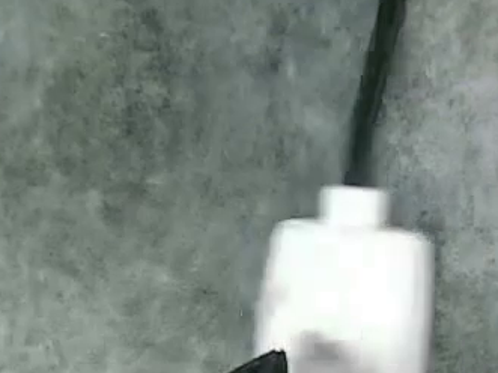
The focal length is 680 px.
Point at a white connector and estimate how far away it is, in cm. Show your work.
Position in the image: (346, 286)
Endpoints: (256, 327), (427, 341)
Span in the image = sqrt((427 - 256)^2 + (341 - 327)^2) = 172 px
True span ≈ 3.8 cm
Depth = focal length * true span / span in the image = 680 * 3.8 / 172 = 15.0 cm
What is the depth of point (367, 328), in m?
0.143
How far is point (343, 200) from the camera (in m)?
0.143
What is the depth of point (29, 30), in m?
0.138
